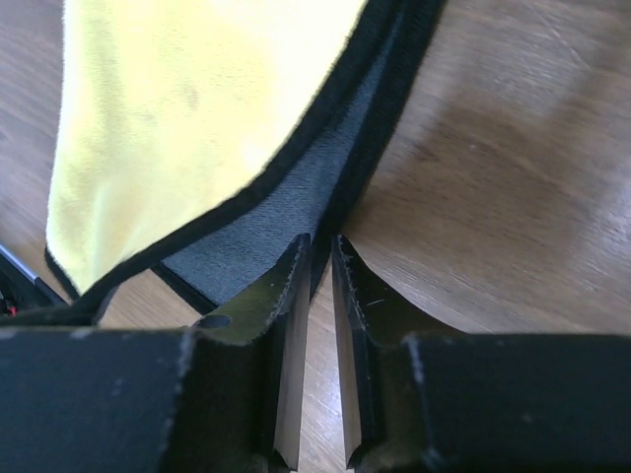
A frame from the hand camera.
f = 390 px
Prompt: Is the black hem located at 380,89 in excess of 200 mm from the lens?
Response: nope

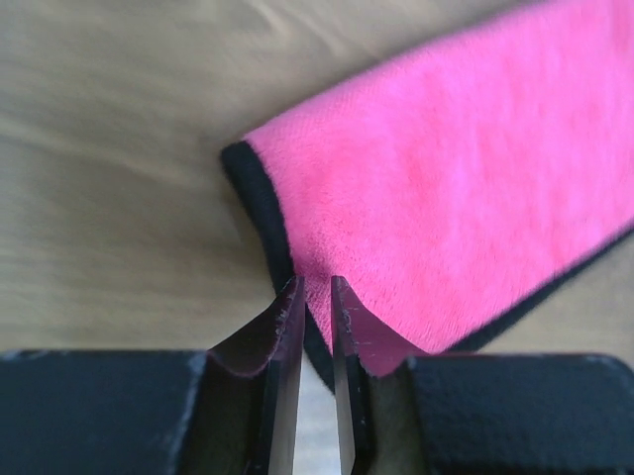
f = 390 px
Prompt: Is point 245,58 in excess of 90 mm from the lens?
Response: yep

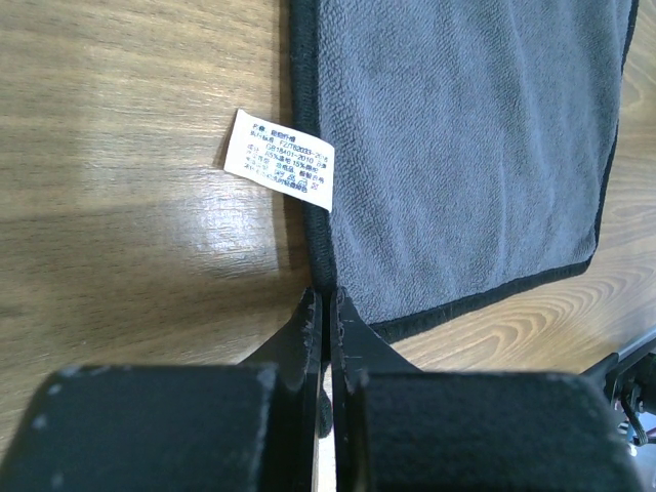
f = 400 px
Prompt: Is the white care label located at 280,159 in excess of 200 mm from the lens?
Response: nope

